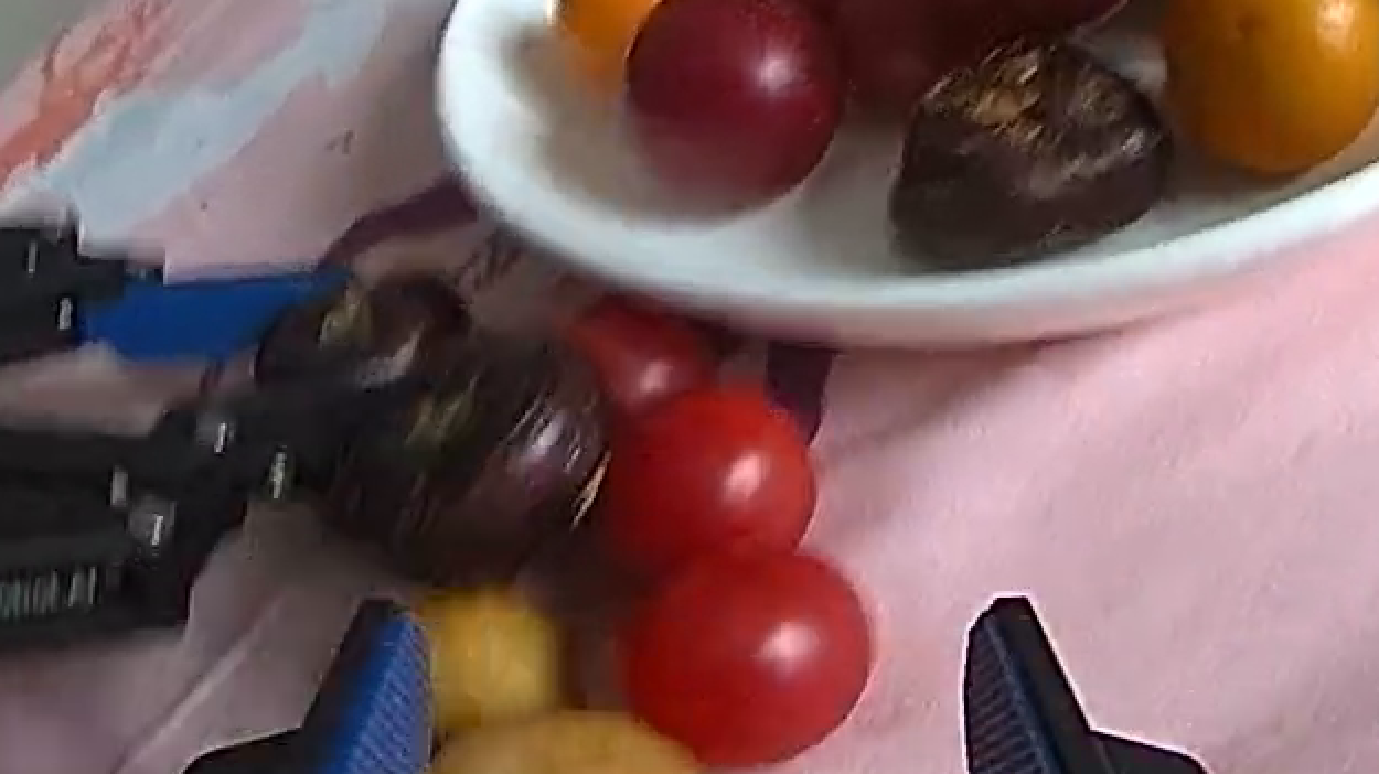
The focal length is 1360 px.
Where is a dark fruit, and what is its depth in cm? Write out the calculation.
Pixel: (1029, 155)
Opposite edges: (891, 186), (1158, 116)
Span in pixels = sqrt((1158 - 891)^2 + (186 - 116)^2) = 276 px
Physical span ≈ 4.3 cm
Depth = focal length * physical span / span in pixels = 1360 * 4.3 / 276 = 21.2 cm
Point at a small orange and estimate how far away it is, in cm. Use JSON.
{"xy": [1274, 36], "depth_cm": 18.2}
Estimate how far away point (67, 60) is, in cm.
49.1
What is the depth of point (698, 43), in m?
0.231
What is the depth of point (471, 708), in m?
0.174
